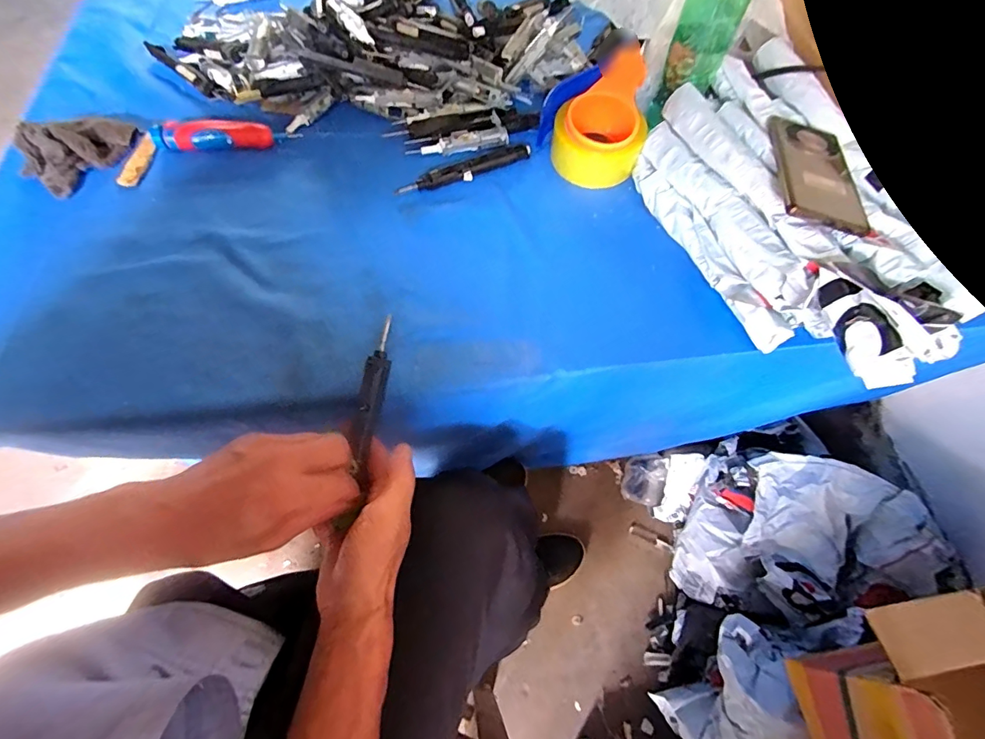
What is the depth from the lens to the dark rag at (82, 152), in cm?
51.8
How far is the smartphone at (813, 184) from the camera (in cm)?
45.0
